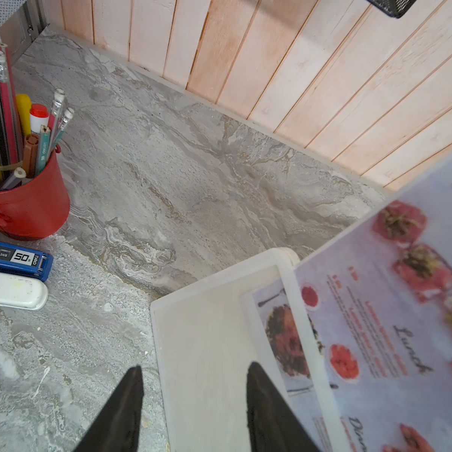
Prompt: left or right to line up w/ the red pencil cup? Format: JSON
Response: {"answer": "left"}

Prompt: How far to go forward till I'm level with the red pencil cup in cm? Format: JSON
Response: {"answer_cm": 17.6}

